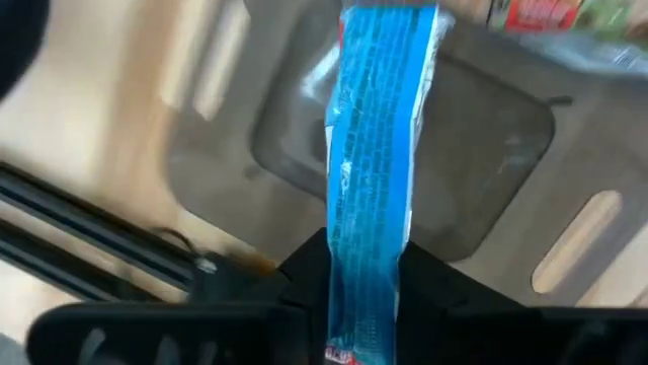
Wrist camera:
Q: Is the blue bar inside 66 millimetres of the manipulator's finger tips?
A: Yes.
